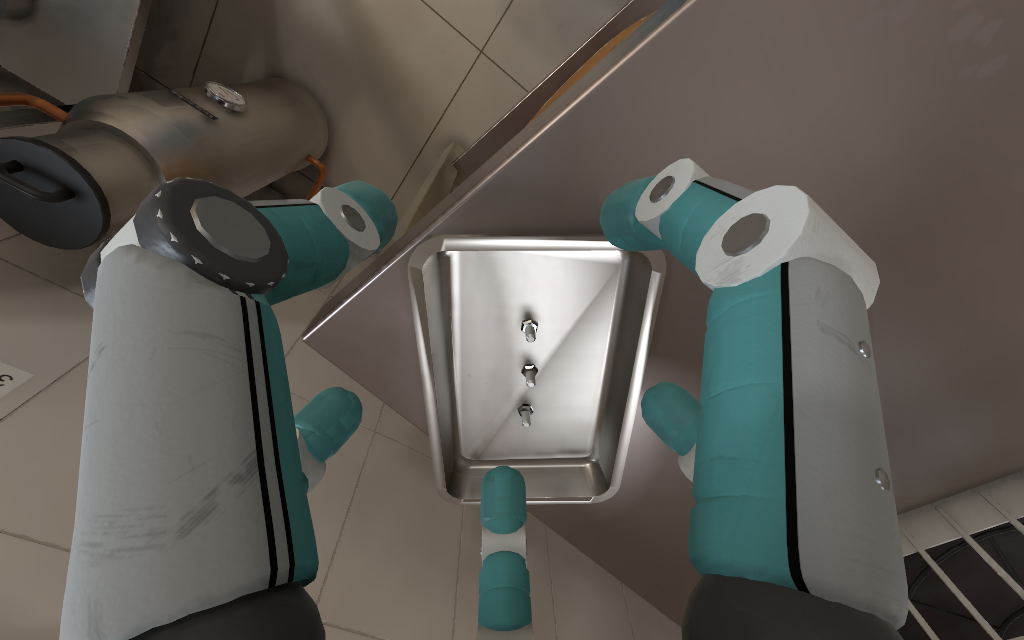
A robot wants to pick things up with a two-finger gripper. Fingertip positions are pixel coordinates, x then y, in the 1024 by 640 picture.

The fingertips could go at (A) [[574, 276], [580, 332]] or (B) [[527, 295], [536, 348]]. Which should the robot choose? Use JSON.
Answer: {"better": "B", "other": "misses"}

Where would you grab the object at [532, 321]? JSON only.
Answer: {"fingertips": [[507, 327], [550, 319]]}

